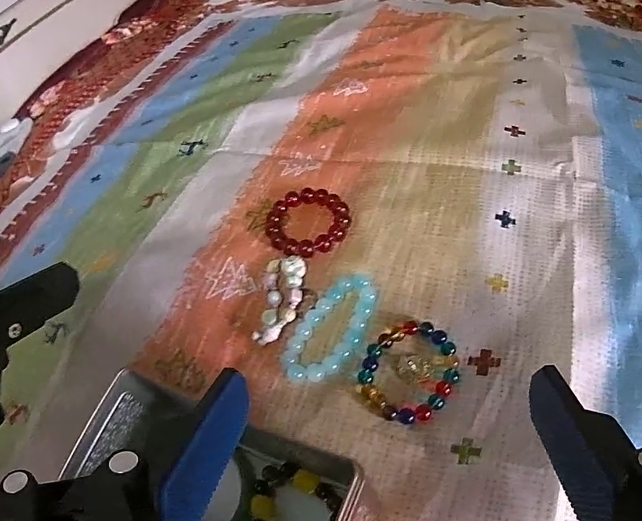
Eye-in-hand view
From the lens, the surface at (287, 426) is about 23.7 centimeters away.
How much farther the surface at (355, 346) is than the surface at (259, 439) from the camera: 6.8 centimeters.
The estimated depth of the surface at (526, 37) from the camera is 48.2 centimeters.
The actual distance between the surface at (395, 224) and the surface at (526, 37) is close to 39.3 centimeters.
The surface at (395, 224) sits 31.9 centimeters from the camera.
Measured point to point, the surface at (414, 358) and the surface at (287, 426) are 8.7 centimeters apart.
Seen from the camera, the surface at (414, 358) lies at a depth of 24.9 centimeters.
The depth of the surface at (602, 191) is 28.8 centimeters.
